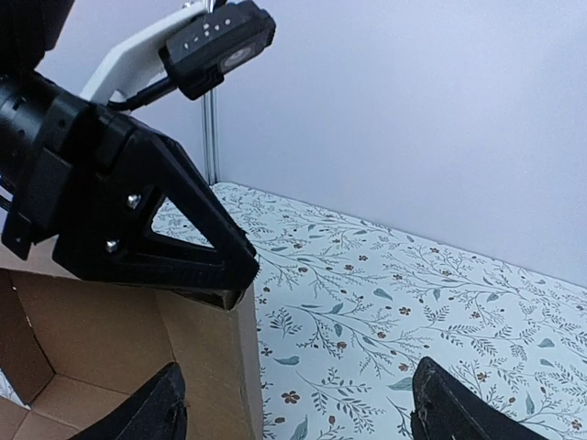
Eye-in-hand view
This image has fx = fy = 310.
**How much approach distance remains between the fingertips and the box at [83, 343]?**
10.1cm

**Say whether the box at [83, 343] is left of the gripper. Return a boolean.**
True

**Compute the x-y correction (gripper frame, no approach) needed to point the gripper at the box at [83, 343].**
Left: 20.2cm, then down: 11.9cm

